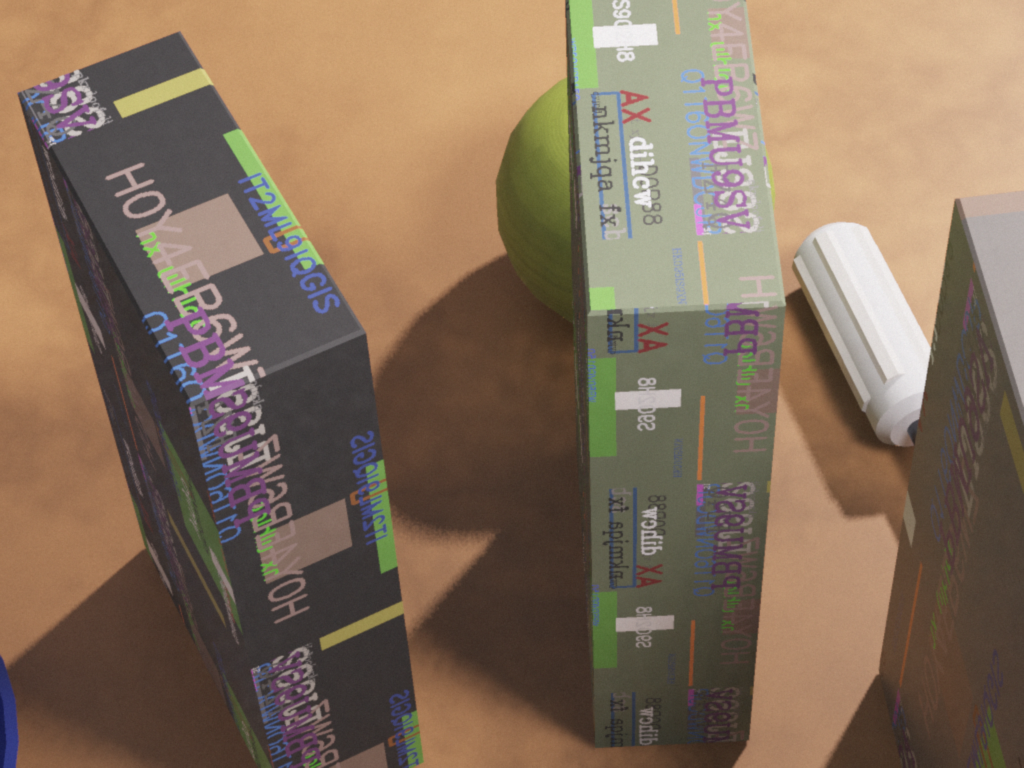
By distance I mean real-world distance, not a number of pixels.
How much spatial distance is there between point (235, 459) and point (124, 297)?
4.0cm

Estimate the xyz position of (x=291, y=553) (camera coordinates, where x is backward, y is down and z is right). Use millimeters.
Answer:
(-536, 36, -47)

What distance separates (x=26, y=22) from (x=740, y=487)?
356 millimetres

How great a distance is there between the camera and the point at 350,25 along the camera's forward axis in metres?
0.793

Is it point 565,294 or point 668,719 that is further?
point 565,294

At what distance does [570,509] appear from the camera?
679 millimetres

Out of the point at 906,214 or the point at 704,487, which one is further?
the point at 906,214

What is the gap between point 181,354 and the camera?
489 millimetres

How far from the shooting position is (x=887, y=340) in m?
0.679

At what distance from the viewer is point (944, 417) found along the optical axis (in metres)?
0.530

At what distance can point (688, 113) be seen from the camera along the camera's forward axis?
523 millimetres

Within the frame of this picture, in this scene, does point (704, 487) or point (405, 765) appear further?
point (405, 765)

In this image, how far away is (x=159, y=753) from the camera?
0.639 meters

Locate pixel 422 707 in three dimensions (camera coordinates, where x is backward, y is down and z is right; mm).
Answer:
(-644, 84, -23)

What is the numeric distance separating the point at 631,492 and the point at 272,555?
7.9 cm

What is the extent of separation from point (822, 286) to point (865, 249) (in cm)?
1.6

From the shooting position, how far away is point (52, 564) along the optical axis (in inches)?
26.56

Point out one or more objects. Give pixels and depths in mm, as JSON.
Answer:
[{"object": "screwdriver", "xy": [866, 326], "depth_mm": 682}]
